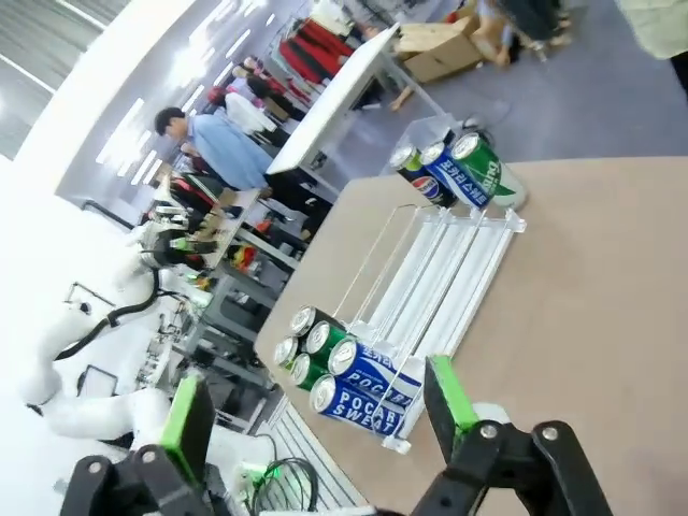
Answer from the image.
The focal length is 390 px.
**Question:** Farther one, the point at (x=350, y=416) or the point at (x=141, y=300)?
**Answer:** point at (x=141, y=300)

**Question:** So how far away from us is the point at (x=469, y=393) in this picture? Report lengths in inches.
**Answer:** 18.5

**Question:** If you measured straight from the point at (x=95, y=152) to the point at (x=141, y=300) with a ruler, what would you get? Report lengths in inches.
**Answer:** 167.3

